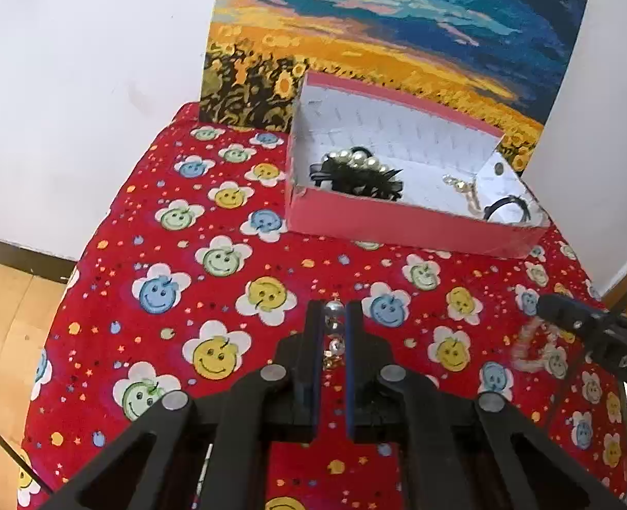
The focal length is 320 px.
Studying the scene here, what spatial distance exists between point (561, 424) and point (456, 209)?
0.835 ft

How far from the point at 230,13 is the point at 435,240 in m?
0.329

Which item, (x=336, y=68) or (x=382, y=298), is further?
(x=336, y=68)

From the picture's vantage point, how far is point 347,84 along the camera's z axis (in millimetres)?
307

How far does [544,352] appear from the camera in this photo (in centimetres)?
22.0

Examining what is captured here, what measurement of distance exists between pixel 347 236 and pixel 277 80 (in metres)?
0.214

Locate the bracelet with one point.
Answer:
[529,344]

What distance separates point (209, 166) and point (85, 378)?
0.225 meters

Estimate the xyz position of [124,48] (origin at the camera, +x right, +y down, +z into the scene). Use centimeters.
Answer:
(-27.7, -28.4, 31.8)

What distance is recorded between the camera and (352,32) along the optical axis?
0.293 metres

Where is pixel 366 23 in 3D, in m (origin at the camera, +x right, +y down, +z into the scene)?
(0.057, -0.261, 0.285)

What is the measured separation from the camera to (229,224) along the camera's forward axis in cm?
24.9

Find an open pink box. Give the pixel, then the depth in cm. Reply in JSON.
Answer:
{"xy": [415, 221], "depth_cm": 24.6}

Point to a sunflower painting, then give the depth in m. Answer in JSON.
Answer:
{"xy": [389, 24], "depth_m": 0.284}

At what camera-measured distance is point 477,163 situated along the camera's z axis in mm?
388

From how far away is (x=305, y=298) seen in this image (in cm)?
21.9

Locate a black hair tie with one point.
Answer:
(505,209)

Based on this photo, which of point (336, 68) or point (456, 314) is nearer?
point (456, 314)

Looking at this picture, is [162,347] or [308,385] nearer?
[308,385]

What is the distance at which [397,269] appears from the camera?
0.831 ft

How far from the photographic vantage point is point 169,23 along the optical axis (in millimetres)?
303

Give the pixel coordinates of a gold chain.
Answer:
[464, 189]

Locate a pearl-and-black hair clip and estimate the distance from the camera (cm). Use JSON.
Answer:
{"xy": [356, 171], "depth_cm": 26.2}
